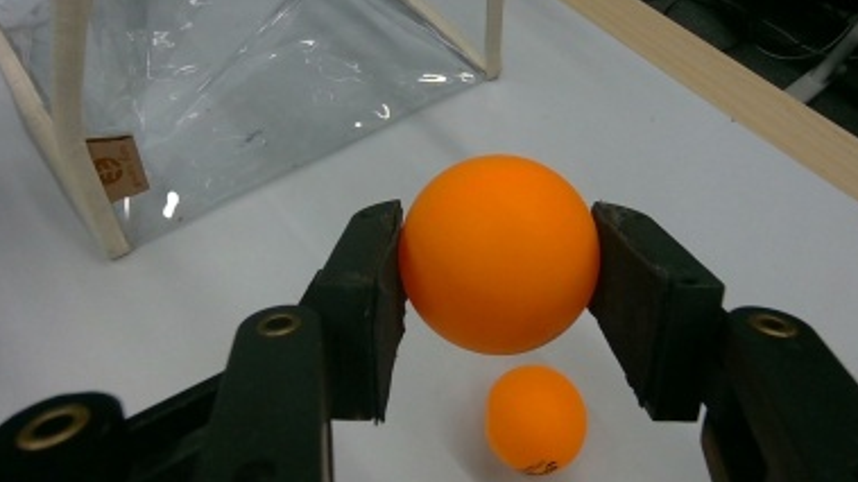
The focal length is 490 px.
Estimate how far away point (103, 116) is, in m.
0.280
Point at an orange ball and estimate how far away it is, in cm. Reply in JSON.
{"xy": [535, 403], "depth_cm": 17.9}
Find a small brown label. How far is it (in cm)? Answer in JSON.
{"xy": [116, 157], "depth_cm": 21.6}
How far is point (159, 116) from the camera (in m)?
0.286
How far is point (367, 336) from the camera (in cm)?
7.0
